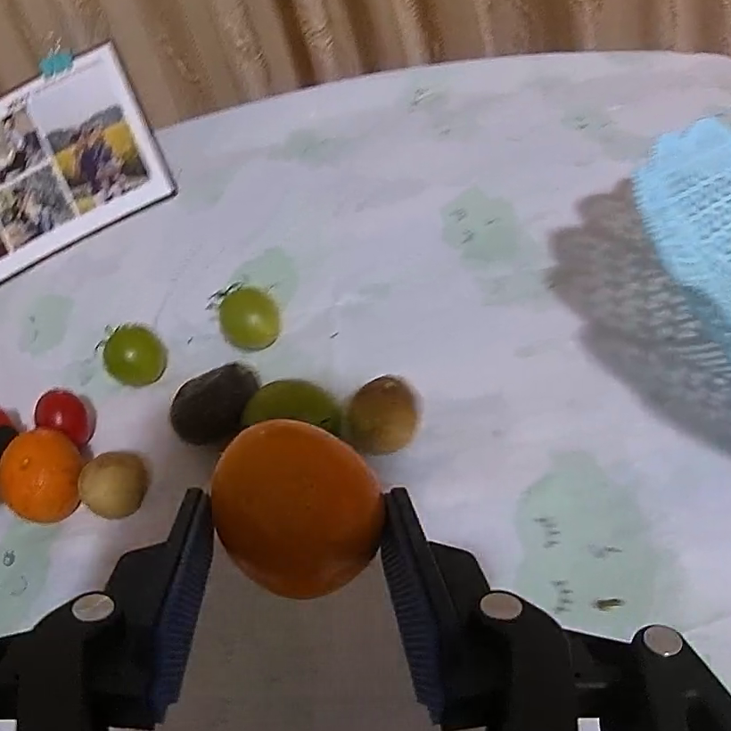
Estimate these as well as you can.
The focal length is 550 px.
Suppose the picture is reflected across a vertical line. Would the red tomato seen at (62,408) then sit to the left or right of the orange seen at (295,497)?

right

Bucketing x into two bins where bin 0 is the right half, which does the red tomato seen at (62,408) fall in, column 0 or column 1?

column 1

